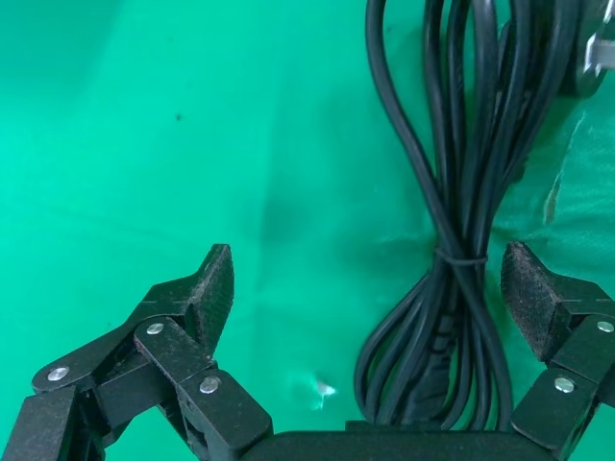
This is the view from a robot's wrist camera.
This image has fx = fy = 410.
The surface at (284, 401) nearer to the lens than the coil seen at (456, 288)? no
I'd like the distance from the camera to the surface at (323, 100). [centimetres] 17 cm
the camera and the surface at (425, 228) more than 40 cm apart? no
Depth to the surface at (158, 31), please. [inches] 7 in
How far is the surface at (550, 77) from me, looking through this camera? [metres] 0.12 m
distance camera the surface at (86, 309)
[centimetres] 24 cm
